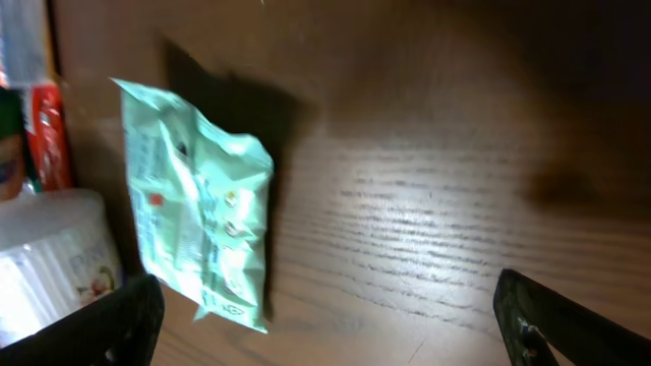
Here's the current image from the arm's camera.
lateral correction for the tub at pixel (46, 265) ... Left by 15.5 cm.
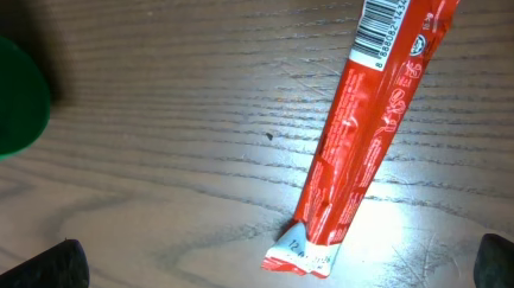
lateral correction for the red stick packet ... Right by 3.9 cm.
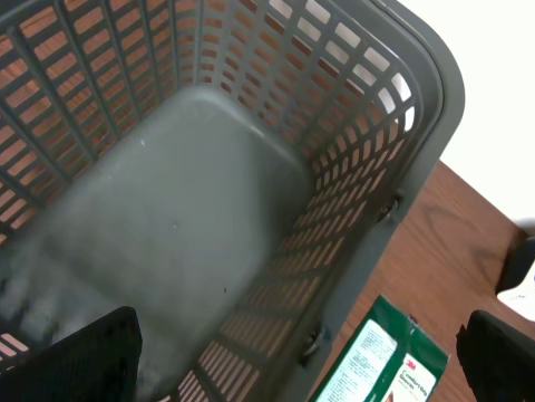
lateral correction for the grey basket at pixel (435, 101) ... Right by 10.1 cm.
